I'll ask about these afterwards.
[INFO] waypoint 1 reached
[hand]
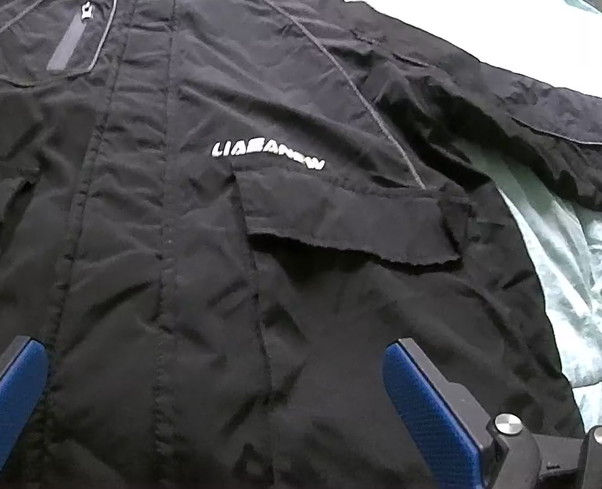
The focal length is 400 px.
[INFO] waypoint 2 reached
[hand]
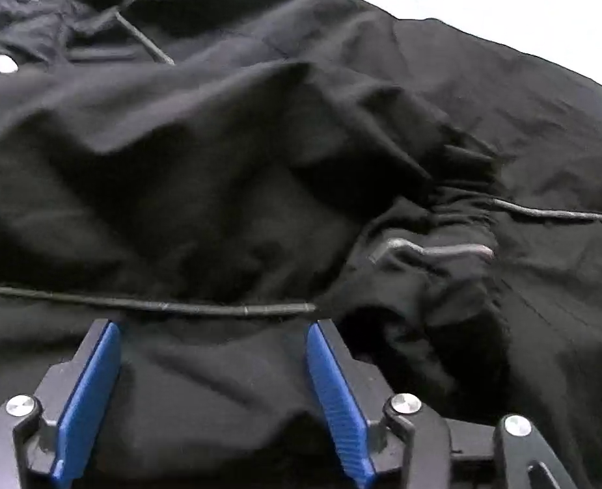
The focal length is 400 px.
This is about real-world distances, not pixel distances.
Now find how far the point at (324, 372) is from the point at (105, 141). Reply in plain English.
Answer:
Straight-line distance, the point at (105, 141) to the point at (324, 372): 107 mm.
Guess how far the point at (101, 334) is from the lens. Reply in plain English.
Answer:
Relative to the camera, the point at (101, 334) sits at a depth of 98 mm.
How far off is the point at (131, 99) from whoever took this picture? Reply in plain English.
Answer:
From where the picture was taken, the point at (131, 99) is about 137 mm away.
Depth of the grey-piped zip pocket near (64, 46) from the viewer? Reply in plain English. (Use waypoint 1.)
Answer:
The distance from the camera to the grey-piped zip pocket near (64, 46) comes out to 247 mm.
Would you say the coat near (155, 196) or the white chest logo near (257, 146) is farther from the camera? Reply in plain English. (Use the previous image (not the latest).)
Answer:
Of the coat near (155, 196) and the white chest logo near (257, 146), the one with the larger depth is the white chest logo.
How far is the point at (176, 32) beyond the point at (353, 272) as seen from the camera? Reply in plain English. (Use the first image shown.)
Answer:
How much farther the point at (176, 32) is than the point at (353, 272) from the camera: 94 mm.
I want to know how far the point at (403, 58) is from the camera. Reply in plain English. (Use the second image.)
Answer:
The point at (403, 58) lies at roughly 206 mm from the camera.
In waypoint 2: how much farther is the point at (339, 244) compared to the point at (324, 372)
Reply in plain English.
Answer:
How much farther the point at (339, 244) is than the point at (324, 372) from the camera: 54 mm.
